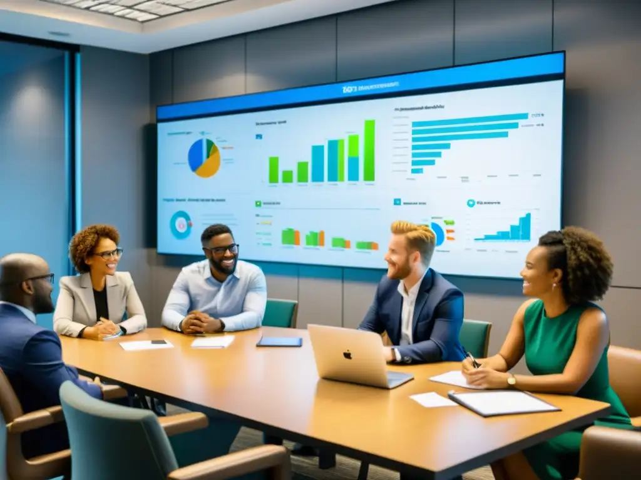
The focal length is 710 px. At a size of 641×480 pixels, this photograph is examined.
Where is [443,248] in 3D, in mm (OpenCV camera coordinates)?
(912, 63, 5293)

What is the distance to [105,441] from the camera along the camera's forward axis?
6.81 ft

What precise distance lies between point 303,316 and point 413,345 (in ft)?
10.2

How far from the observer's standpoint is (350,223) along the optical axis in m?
5.90

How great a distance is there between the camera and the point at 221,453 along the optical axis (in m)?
3.05

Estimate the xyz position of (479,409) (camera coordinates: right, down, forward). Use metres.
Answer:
(0.56, 0.60, 2.52)

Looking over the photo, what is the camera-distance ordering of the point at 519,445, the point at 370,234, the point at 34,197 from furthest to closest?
the point at 34,197 > the point at 370,234 > the point at 519,445

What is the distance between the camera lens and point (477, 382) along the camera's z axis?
2.85 metres

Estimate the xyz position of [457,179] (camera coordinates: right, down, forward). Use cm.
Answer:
(100, -45, 522)

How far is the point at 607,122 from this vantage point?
4.64 metres

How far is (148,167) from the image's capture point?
25.6 feet

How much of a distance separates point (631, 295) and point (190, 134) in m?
4.46

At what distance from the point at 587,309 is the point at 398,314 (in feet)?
3.25

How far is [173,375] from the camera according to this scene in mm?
3146

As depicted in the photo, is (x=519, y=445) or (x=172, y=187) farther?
(x=172, y=187)

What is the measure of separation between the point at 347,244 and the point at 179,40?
2823 millimetres

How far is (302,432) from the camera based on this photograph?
7.55ft

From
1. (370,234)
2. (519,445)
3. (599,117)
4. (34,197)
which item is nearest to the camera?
(519,445)

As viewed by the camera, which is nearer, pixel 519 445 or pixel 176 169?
pixel 519 445

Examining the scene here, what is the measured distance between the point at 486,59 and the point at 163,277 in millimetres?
4202

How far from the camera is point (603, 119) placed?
183 inches

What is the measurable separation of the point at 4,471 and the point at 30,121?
5.14m

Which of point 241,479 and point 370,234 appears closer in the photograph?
point 241,479
